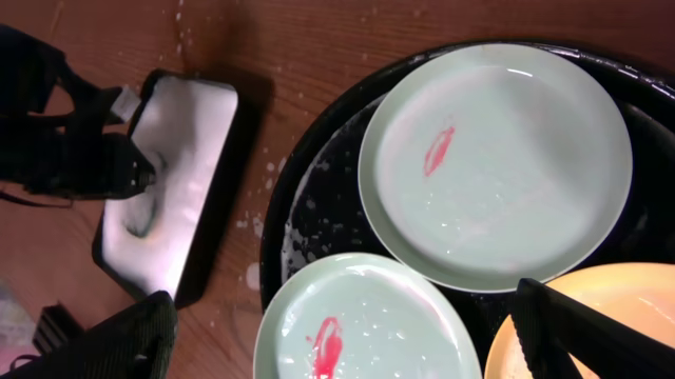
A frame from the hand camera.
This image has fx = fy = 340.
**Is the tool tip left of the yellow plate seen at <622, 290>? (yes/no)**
Yes

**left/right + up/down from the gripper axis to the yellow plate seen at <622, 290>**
Right by 17.7 centimeters; down by 7.3 centimeters

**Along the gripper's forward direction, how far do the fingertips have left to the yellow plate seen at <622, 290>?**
About 9.3 centimeters

